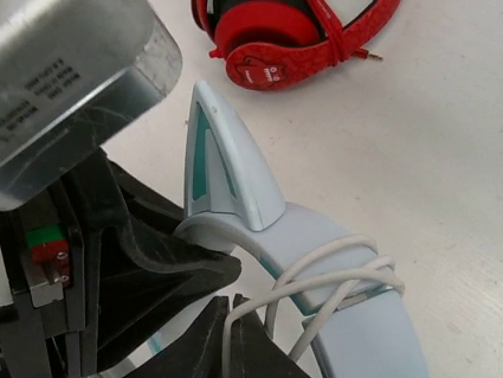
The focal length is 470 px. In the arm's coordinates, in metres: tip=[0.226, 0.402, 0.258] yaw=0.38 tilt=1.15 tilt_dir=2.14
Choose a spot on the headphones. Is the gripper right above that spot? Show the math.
Headphones: at (277, 34)
Spot straight below the gripper: (359, 342)
Gap right in the image ≈ -0.037 m
Gap up in the image ≈ 0.227 m
Image right, in the arm's axes = (cos(yaw), sin(yaw)) = (cos(0.38), sin(0.38)) = (0.929, 0.371)
Image up, in the arm's axes = (-sin(yaw), cos(yaw)) = (-0.371, 0.929)
Move = gap right * image right + gap up * image up = -0.037 * (0.929, 0.371) + 0.227 * (-0.371, 0.929) = (-0.119, 0.197) m
Goal = tip + move = (0.226, 0.402) + (-0.119, 0.197) = (0.107, 0.599) m
Distance to move = sqrt((-0.119)^2 + 0.197^2) = 0.230 m
Lined up (within 0.02 m)? 0.230 >= 0.02, so no
